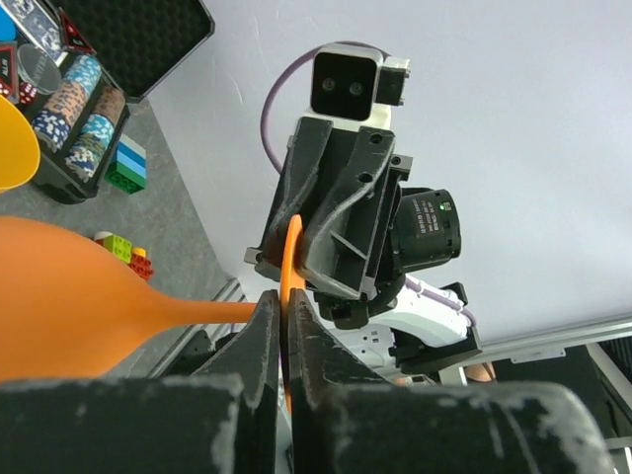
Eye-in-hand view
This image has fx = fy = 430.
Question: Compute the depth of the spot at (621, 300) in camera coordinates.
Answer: Around 82.4 cm.

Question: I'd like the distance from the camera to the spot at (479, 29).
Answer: Around 72.5 cm.

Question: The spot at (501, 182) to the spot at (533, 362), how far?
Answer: Around 49.5 cm.

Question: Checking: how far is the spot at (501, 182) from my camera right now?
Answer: Around 79.4 cm.

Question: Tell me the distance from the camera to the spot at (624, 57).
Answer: Around 70.5 cm.

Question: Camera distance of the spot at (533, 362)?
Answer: Around 102.9 cm.

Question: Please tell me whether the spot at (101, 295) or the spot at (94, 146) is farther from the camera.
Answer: The spot at (94, 146).

